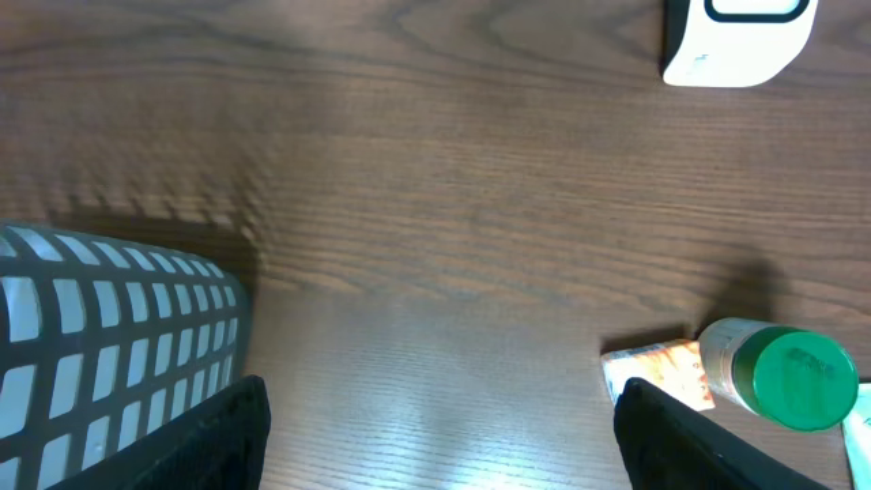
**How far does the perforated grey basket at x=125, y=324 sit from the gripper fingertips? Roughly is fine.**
8 inches

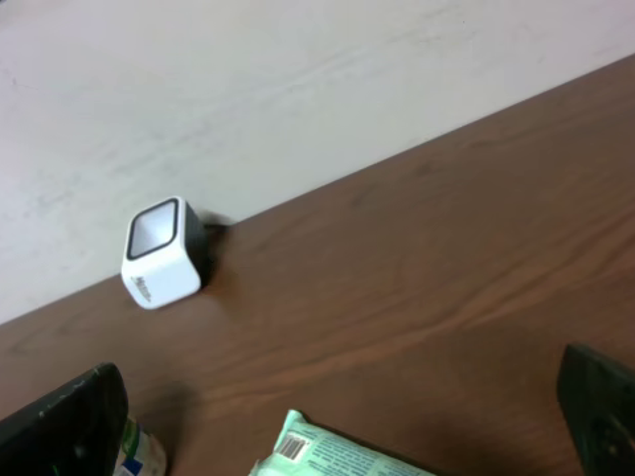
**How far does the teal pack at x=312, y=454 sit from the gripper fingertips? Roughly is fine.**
7 inches

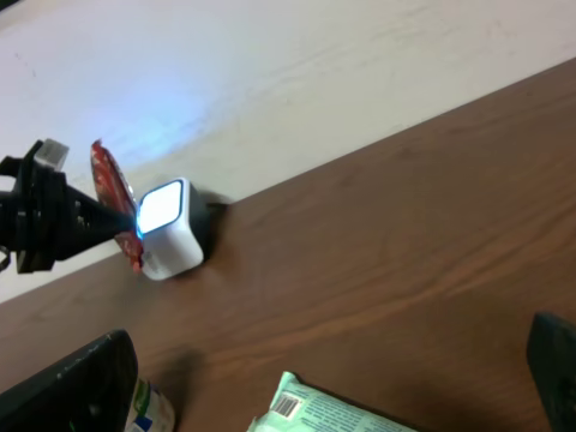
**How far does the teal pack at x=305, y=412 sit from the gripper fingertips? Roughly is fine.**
7 inches

